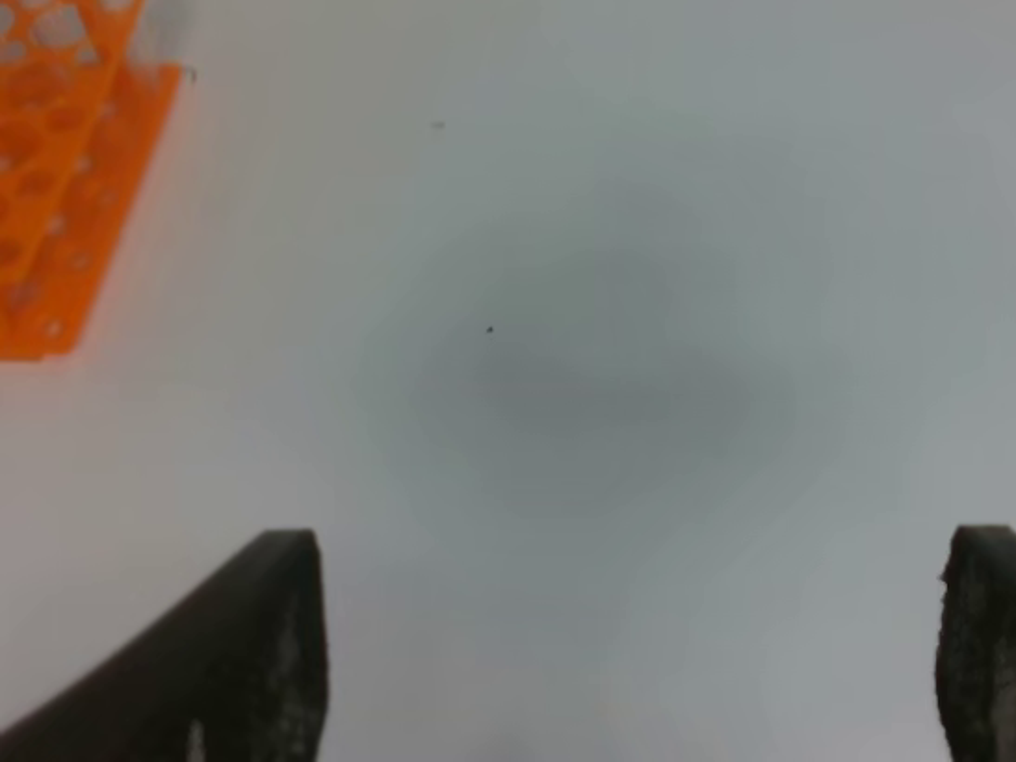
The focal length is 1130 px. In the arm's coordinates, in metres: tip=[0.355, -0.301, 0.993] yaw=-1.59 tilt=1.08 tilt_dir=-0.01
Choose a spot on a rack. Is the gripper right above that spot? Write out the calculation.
Rack: at (65, 149)
Where the gripper would land: below the image
Gap right in the image: about -0.208 m
Gap up in the image: about 0.290 m
Image right, in the arm's axes = (cos(yaw), sin(yaw)) = (cos(-1.59), sin(-1.59)) = (-0.019, -1.000)
Image up, in the arm's axes = (-sin(yaw), cos(yaw)) = (1.000, -0.019)
Move = gap right * image right + gap up * image up = -0.208 * (-0.019, -1.000) + 0.290 * (1.000, -0.019) = (0.294, 0.202) m
Target = tip + move = (0.355, -0.301) + (0.294, 0.202) = (0.649, -0.099) m
Length of the move = sqrt(0.294^2 + 0.202^2) = 0.357 m
Lined up (within 0.02 m)? 0.357 >= 0.02, so no
